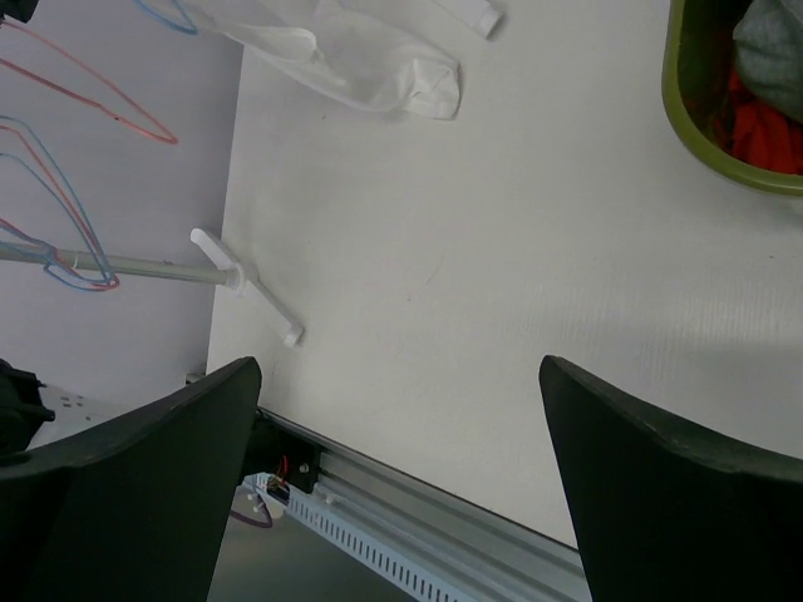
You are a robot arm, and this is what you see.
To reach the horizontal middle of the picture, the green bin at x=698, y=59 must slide left.
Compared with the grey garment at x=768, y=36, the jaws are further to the left in the image.
